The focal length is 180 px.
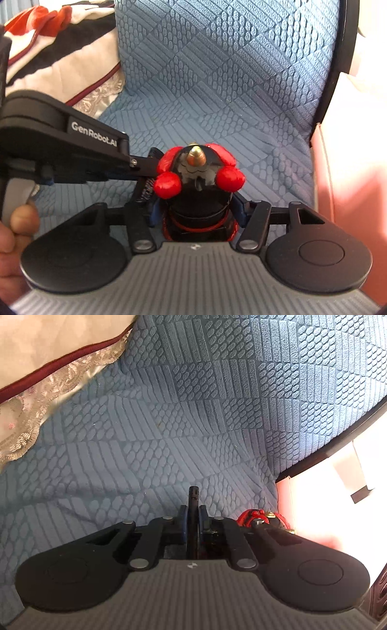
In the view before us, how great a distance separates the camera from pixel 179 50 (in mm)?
282

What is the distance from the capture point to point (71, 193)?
8.21 inches

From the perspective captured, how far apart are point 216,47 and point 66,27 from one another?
257 mm

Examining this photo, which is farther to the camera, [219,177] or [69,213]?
[69,213]

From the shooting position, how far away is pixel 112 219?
0.256ft

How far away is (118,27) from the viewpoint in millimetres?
257

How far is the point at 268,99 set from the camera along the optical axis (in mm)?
278

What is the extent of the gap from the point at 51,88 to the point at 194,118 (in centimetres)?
24.2

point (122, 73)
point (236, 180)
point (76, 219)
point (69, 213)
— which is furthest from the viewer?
point (122, 73)

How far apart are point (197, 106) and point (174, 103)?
0.154 ft

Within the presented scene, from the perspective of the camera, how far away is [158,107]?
333 mm

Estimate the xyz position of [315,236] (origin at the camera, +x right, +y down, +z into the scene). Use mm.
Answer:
(47, 35, 50)

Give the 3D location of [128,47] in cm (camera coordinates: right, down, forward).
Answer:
(-12.1, -18.5, 28.4)

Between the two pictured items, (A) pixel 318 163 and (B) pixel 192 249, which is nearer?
(B) pixel 192 249

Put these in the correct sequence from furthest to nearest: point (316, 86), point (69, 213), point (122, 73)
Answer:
point (122, 73) → point (316, 86) → point (69, 213)

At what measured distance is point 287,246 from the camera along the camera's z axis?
0.049 metres

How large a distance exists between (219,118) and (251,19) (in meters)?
0.181

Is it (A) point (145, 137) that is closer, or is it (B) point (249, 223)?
(B) point (249, 223)

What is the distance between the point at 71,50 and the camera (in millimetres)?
205

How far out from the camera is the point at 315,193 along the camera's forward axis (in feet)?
0.654

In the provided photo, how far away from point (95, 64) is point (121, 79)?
0.067 m

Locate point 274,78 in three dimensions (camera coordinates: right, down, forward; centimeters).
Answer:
(13.1, -10.8, 25.0)

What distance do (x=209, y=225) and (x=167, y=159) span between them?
0.048 m
